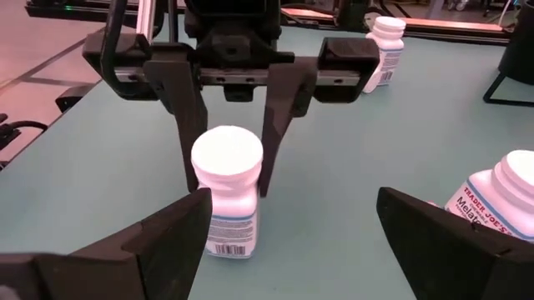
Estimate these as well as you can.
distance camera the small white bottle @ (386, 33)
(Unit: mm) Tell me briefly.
It's roughly 348mm from the lens.
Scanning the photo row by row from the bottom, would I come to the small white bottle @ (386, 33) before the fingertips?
No.
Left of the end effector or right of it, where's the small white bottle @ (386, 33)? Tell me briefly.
Right for the small white bottle @ (386, 33).
